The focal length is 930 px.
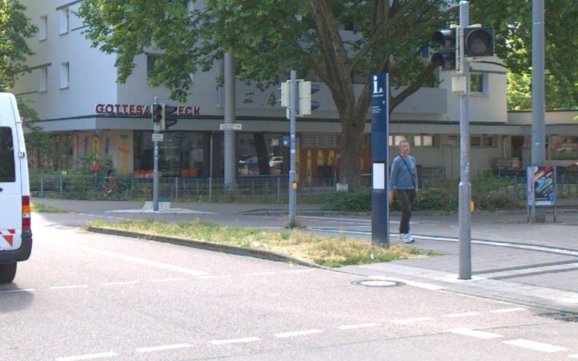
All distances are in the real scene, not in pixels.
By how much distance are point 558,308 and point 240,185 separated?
99.2ft

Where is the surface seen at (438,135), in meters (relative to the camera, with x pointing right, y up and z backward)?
(8.72, 2.51, -54.98)

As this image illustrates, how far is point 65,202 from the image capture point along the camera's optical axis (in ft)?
106

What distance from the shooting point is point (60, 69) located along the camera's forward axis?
161 feet

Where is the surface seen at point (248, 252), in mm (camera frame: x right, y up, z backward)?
(-686, -1140, -15607)

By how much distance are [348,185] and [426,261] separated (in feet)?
52.3

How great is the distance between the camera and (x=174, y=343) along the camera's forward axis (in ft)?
26.7

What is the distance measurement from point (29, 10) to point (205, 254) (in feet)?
134

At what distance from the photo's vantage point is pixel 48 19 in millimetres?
50327

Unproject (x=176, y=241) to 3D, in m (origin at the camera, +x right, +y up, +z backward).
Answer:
(-2.14, -1.11, -17.58)

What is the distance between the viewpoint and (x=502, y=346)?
8.13 metres

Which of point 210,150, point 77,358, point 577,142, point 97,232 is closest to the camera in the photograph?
point 77,358

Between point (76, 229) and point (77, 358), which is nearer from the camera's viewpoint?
point (77, 358)

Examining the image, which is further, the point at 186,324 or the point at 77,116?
the point at 77,116

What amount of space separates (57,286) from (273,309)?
10.5ft

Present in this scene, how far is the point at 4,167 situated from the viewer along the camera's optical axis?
37.0 feet

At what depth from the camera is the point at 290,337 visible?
335 inches

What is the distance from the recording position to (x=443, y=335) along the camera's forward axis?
868cm

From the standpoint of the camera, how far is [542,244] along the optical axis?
53.1ft

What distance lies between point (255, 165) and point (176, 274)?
39211 mm

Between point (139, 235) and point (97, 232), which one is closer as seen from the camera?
point (139, 235)

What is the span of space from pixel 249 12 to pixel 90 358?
19.7 m

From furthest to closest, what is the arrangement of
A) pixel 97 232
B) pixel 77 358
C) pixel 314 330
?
1. pixel 97 232
2. pixel 314 330
3. pixel 77 358
